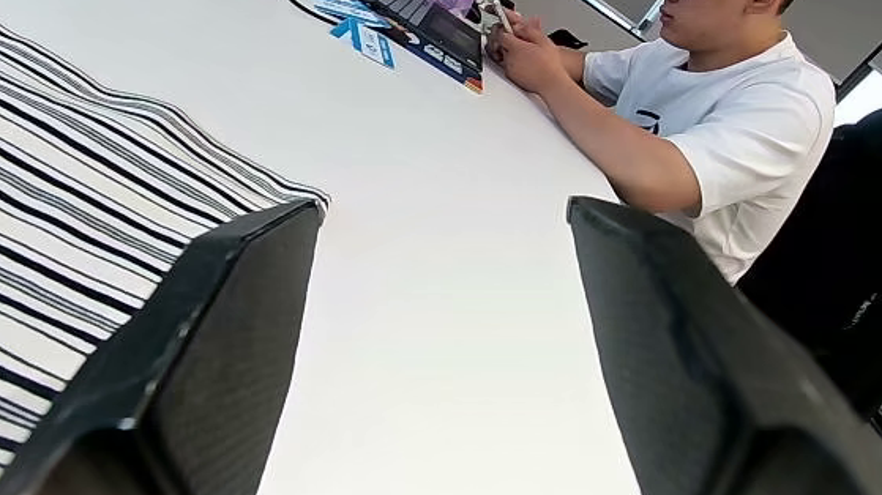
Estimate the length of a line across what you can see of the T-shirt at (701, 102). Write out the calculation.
Physical size ≈ 38.1 cm
Opposite edges: (643, 44), (797, 198)
Size in pixels = √((797 − 643)² + (198 − 44)²) = 218 px
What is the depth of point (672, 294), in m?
0.063
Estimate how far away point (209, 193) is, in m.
0.234
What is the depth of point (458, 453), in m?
0.202
